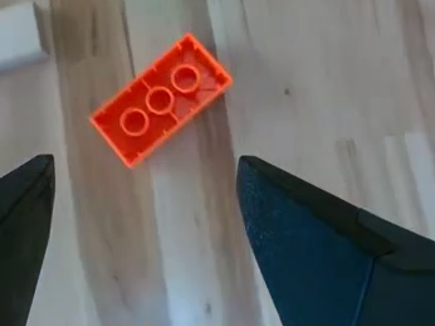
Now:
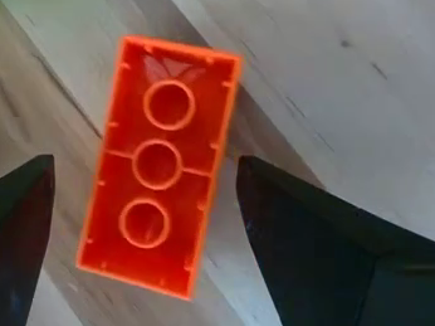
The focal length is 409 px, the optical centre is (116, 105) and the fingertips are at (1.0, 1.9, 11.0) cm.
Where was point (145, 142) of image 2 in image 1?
[162, 87]
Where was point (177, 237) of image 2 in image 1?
[144, 138]
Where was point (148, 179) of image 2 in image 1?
[150, 104]
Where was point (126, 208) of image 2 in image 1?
[131, 109]
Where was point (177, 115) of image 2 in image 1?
[185, 85]
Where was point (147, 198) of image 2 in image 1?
[144, 112]
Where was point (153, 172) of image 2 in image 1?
[155, 102]
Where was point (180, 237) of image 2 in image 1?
[145, 138]
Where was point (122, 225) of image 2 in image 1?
[122, 115]
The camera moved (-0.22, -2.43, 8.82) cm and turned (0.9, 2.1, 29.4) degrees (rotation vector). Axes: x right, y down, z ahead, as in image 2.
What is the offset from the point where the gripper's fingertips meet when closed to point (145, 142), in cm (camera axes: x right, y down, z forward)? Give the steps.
Match in image 1: (162, 87)
Lens distortion: small
Without the rotation = (162, 87) rotated by (-0.9, -2.1, -29.4) degrees = (134, 77)
Disparity in y = 77 - 142 = -65 px
Pixels from centre = 77 - 105 = -28 px
Depth = (focal length × move down - pixels from centre × move ahead) / disparity = (409 × (-2.43) - (-28) × 8.82) / (-65) = (-993.87 - (-246.96)) / (-65) = -746.91 / (-65) = 11.5 cm
Right of the camera = (x - centre x) × depth / focal length = (145 - 116) × 11.5 / 409 = 0.8 cm
Down from the camera = (y - centre y) × depth / focal length = (142 - 105) × 11.5 / 409 = 1.0 cm
Offset = (right, down, depth) - fingertips = (0.8, 1.0, 11.5) - (1.0, 1.9, 11.0) = (-0.2, -0.9, 0.5) cm
Between the fingers? maybe
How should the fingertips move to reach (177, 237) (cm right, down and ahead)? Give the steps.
Match in image 1: (144, 138)
Lens distortion: small
Without the rotation = (144, 138) rotated by (-0.9, -2.1, -29.4) degrees = (144, 130)
Disparity in y = 130 - 237 = -107 px
Pixels from centre = 130 - 105 = 25 px
Depth = (focal length × move down - pixels from centre × move ahead) / disparity = (409 × (-2.43) - 25 × 8.82) / (-107) = (-993.87 - 220.5) / (-107) = -1214.37 / (-107) = 11.3 cm
Right of the camera = (x - centre x) × depth / focal length = (177 - 116) × 11.3 / 409 = 1.7 cm
Down from the camera = (y - centre y) × depth / focal length = (237 - 105) × 11.3 / 409 = 3.6 cm
Offset = (right, down, depth) - fingertips = (1.7, 3.6, 11.3) - (1.0, 1.9, 11.0) = (0.7, 1.7, 0.3) cm
Between the fingers? maybe
